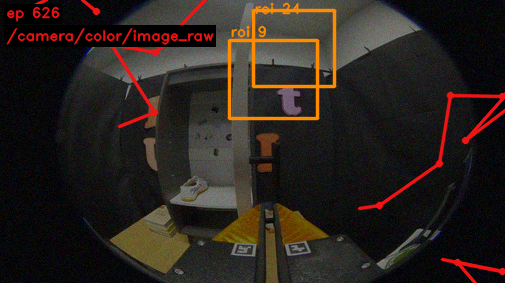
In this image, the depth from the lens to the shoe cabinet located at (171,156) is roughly 22 inches.
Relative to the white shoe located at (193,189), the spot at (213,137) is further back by 9 inches.
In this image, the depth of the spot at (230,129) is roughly 29 inches.
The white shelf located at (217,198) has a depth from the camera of 21 inches.
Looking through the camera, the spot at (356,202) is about 29 inches away.
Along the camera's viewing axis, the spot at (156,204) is 31 inches out.
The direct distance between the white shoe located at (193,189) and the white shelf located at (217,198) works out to 4 inches.
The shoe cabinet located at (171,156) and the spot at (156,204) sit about 24 inches from each other.
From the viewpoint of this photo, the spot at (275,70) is 40 inches away.
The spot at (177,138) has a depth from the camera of 25 inches.
